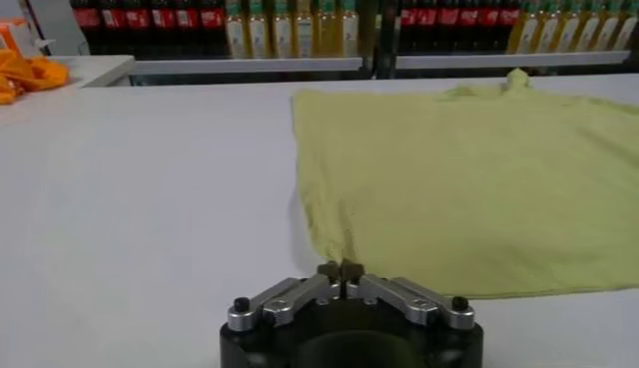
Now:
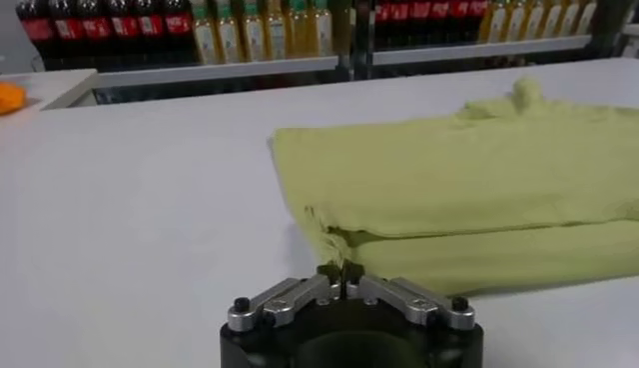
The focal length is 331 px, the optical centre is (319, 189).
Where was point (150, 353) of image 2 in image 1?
[141, 287]
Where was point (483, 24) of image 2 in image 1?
[513, 34]
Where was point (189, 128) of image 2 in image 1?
[206, 111]
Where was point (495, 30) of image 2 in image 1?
[525, 41]
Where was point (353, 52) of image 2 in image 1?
[377, 55]
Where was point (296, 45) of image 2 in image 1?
[322, 45]
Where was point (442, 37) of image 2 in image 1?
[469, 45]
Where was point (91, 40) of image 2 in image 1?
[132, 30]
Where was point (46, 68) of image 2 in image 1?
[91, 53]
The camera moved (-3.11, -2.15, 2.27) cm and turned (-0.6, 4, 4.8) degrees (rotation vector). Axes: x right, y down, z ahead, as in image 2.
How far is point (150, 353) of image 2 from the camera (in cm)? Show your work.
Match in image 1: (141, 287)
Lens distortion: small
Corrected for the turn = (141, 287) rotated by (0.6, -4, -4.8) degrees = (120, 303)
Shift in y = 303 − 353 = -50 px
Pixels from centre = 303 − 189 = 114 px
Depth = (focal length × move down − pixels from centre × move ahead) / shift = (331 × (-2.15) − 114 × 2.27) / (-50) = (-711.65 − 258.78) / (-50) = -970.43 / (-50) = 19.4 cm
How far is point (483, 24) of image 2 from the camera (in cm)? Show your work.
Match in image 1: (513, 34)
Lens distortion: small
Corrected for the turn = (513, 34) rotated by (0.6, -4, -4.8) degrees = (471, 21)
Shift in x = 471 − 483 = -12 px
Pixels from centre = 471 − 319 = 152 px
Depth = (focal length × move right − pixels from centre × move ahead) / shift = (331 × (-3.11) − 152 × 2.27) / (-12) = (-1029.41 − 345.04) / (-12) = -1374.45 / (-12) = 114.5 cm
